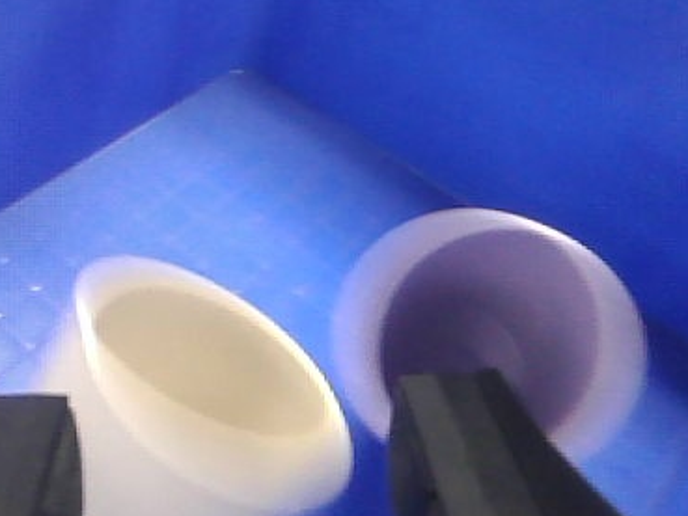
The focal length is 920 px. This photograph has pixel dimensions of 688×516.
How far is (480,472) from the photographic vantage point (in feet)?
0.313

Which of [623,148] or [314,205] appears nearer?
[623,148]

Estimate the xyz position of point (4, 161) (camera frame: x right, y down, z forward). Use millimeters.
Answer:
(-148, -42, 390)

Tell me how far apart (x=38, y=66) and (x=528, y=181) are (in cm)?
23.6

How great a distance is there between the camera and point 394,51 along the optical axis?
1.494 feet

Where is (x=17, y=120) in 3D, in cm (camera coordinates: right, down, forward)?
(-13.9, -5.9, 38.1)

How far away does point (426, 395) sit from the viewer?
0.108 meters

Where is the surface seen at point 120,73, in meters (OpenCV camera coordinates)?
(-0.106, -0.089, 0.430)

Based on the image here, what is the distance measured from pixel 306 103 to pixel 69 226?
0.501 ft

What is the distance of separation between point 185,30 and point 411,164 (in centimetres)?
13.6

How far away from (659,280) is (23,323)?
0.289 m

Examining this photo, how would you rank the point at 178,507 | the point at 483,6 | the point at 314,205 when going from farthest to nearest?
the point at 314,205 → the point at 483,6 → the point at 178,507

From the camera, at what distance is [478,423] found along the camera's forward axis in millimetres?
103

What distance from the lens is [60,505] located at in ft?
0.322

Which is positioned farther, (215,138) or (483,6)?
(215,138)

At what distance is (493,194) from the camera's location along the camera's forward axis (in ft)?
1.548

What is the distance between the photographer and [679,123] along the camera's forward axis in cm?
40.6

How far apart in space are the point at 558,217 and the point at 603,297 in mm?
157

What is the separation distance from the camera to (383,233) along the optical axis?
46.9 cm

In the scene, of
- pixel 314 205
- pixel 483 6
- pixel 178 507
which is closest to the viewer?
pixel 178 507

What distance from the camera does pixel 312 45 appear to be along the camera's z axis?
476mm

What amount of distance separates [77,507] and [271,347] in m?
0.162

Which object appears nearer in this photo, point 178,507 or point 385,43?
point 178,507
